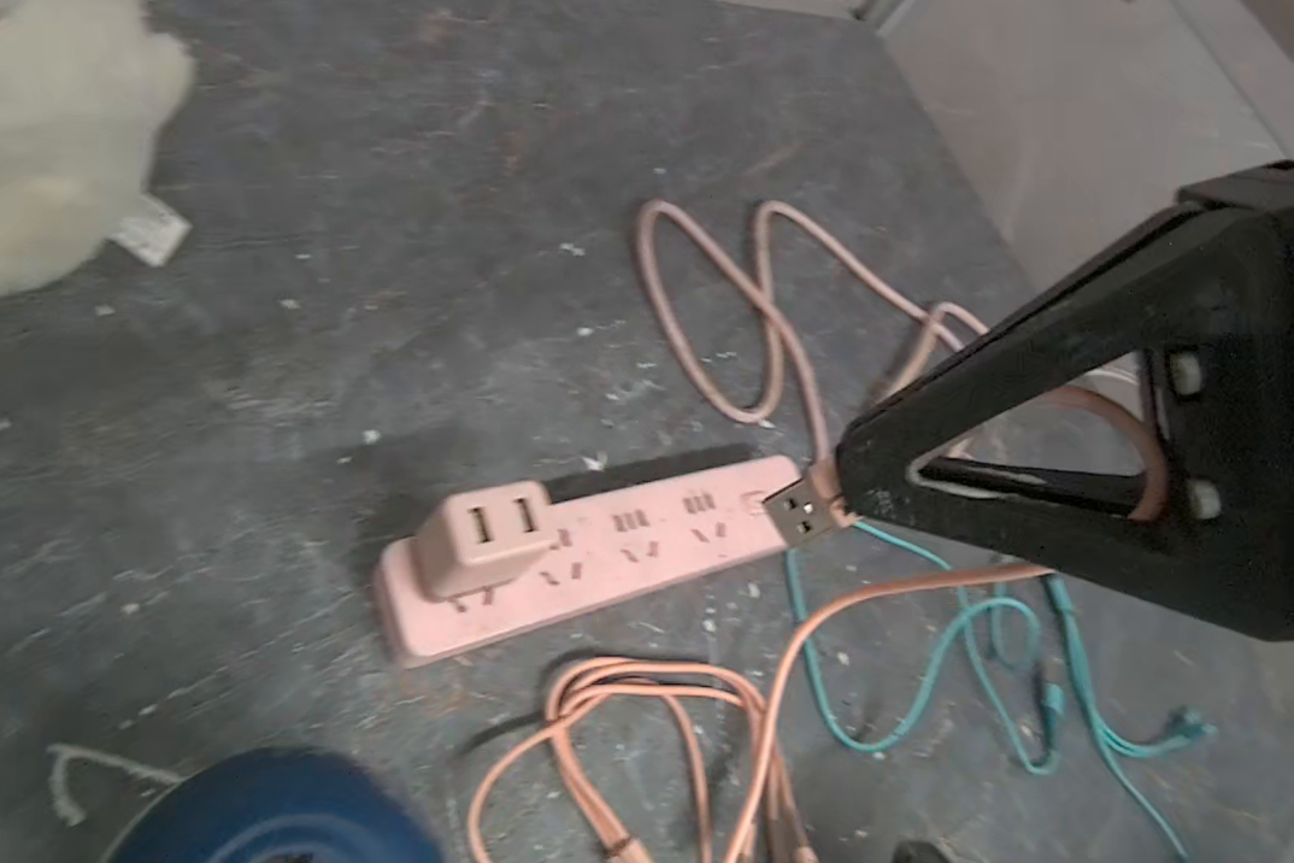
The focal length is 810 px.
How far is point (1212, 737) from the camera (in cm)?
55.9
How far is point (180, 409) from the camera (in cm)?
32.4
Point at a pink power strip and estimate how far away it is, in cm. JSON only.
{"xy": [637, 540], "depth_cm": 36.7}
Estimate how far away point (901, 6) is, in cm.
80.6
